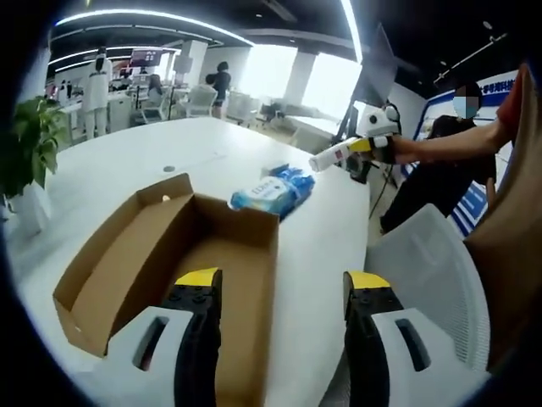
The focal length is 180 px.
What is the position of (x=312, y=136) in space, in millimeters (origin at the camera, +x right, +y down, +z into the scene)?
(462, -833, 2365)

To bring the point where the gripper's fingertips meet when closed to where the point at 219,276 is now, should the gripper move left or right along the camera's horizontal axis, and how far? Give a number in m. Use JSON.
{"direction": "left", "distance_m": 0.036}

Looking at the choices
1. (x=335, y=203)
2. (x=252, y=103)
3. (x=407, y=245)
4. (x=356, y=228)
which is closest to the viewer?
(x=407, y=245)

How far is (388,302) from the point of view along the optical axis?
2.55 inches

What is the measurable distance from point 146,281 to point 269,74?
5.731m

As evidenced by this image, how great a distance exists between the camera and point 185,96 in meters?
2.611

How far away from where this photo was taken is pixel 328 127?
102.79 inches

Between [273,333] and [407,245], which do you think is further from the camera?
[407,245]

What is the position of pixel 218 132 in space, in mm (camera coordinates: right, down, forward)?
(-325, -340, 883)

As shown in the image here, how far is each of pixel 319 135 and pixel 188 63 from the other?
294.6 centimetres

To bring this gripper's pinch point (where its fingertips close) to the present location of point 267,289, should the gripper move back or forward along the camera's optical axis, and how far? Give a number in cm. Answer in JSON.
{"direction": "forward", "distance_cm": 12.0}

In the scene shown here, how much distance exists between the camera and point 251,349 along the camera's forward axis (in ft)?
0.572

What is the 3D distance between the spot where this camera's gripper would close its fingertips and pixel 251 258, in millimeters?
205

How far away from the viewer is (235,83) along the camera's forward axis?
483.3 centimetres

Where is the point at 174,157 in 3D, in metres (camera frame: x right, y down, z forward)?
(-0.368, -0.137, 0.545)

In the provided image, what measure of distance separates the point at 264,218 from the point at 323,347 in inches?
9.39

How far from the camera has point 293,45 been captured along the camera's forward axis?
3.872 meters

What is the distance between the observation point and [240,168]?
602 mm

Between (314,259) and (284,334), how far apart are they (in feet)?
0.584

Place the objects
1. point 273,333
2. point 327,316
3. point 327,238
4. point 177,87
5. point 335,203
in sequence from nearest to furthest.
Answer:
point 273,333 < point 327,316 < point 327,238 < point 335,203 < point 177,87

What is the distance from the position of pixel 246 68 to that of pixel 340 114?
325.1 centimetres

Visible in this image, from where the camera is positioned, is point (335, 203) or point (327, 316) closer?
point (327, 316)

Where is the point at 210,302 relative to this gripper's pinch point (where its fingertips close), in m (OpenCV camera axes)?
(-0.030, 0.001, -0.053)

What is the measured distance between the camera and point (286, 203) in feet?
1.411

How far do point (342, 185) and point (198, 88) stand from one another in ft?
9.343

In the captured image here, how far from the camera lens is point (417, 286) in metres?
0.225

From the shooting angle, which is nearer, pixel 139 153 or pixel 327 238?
pixel 327 238
